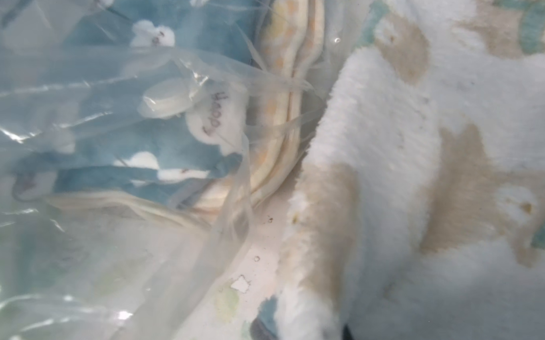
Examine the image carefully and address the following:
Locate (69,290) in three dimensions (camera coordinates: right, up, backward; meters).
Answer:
(-0.195, -0.110, -0.290)

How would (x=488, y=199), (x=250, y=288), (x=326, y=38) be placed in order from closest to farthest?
(x=488, y=199), (x=250, y=288), (x=326, y=38)

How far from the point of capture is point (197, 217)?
280 millimetres

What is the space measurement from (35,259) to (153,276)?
134mm

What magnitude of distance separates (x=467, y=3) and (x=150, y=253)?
311 millimetres

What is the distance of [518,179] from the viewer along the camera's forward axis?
101 mm

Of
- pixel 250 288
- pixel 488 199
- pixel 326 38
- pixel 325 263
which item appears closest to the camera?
pixel 325 263

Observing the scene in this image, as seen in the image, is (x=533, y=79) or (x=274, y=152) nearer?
(x=533, y=79)

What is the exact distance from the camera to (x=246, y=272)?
9.99 inches

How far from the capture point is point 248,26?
25.5 cm

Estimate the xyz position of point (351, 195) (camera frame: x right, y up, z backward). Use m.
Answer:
(0.026, -0.008, -0.085)

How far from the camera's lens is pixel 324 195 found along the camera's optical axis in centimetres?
8.2

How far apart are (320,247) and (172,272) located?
0.768ft

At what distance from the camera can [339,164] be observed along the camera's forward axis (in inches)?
3.45

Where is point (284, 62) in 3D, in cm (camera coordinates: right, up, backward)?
(1.3, 9.7, -26.2)

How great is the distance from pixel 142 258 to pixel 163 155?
10.4 cm

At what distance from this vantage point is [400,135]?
0.338 feet

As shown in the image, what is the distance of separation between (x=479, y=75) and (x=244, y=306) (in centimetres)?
23.6

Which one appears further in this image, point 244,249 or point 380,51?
point 244,249

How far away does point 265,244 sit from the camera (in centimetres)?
25.8

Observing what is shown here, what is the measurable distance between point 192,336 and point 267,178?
14.6 cm

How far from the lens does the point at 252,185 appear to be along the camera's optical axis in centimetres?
26.5

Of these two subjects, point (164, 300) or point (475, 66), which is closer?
point (475, 66)
